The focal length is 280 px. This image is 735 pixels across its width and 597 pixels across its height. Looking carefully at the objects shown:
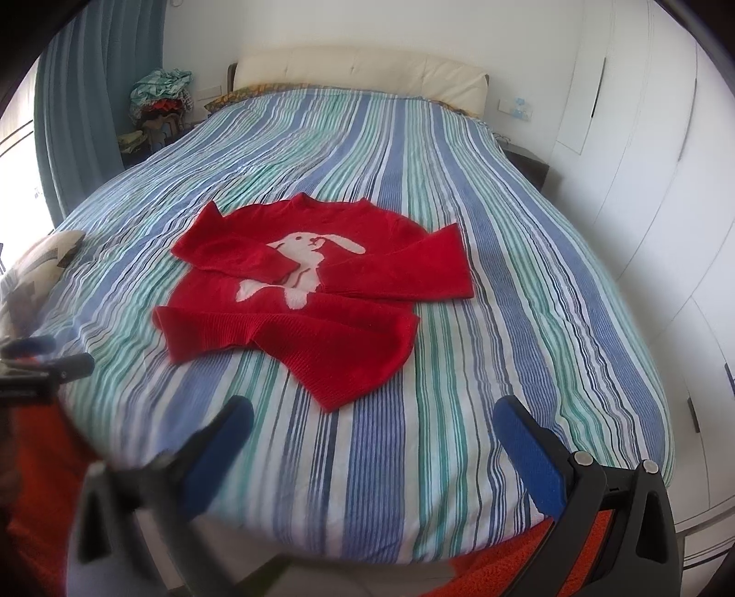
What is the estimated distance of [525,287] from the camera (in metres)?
0.42

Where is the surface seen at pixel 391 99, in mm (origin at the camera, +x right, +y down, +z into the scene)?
(120, -1213, 1261)

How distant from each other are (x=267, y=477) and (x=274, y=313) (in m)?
0.19

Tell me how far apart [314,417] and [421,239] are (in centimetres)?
31.6

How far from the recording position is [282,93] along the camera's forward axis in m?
1.25

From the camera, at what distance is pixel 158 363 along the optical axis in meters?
0.26

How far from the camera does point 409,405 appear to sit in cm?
27.3

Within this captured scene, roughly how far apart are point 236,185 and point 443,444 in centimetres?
71.7

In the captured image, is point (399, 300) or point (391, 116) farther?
point (391, 116)

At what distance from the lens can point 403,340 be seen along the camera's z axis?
0.32 m

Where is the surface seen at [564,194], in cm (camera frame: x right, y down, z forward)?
(123.7, -76.8, 137.0)

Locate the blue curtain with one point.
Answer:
[97,92]

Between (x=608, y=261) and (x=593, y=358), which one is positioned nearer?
(x=593, y=358)

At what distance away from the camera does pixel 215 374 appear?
10.56 inches

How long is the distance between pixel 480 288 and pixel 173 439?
17.23 inches

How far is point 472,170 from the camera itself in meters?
0.81

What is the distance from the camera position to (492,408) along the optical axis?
0.893 feet

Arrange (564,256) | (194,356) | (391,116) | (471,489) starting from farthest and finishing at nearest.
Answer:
(391,116)
(564,256)
(194,356)
(471,489)
